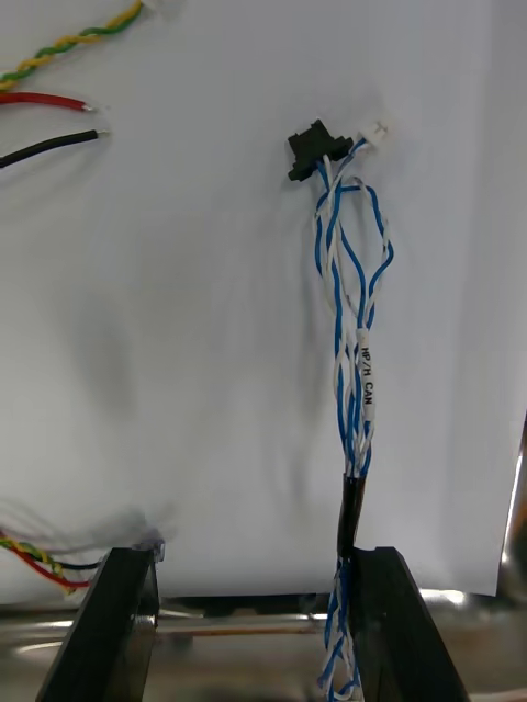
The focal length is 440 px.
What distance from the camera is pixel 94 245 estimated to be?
0.11m

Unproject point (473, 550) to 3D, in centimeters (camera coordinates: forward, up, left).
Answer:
(15.1, -7.0, -7.7)

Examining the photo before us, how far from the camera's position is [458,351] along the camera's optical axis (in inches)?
4.85

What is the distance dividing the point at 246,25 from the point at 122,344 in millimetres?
83

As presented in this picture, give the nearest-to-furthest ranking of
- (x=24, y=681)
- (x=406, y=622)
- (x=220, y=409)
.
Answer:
(x=406, y=622) → (x=220, y=409) → (x=24, y=681)

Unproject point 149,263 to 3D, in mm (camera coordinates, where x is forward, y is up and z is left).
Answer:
(114, 23, 27)

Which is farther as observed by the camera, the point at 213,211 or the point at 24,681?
the point at 24,681

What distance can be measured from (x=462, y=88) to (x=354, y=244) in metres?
0.04

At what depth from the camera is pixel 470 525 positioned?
0.482 ft

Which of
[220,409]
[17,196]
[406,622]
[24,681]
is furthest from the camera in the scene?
[24,681]

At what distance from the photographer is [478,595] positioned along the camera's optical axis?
15.7cm

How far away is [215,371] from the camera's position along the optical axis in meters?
0.12

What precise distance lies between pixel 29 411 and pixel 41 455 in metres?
0.02

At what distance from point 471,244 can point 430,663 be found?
9.4 cm

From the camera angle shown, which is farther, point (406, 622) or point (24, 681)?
point (24, 681)

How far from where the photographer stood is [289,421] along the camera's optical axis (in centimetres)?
13.2

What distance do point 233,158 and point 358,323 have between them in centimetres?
5.3

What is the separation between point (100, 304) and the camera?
11.8cm

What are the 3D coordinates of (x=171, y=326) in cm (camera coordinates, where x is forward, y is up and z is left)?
(12.0, 0.7, 2.3)

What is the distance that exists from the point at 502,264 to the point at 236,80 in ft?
0.27

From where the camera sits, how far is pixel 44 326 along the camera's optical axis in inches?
4.74

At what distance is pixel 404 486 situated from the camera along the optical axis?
14.1cm

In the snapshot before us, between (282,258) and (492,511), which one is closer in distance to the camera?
(282,258)
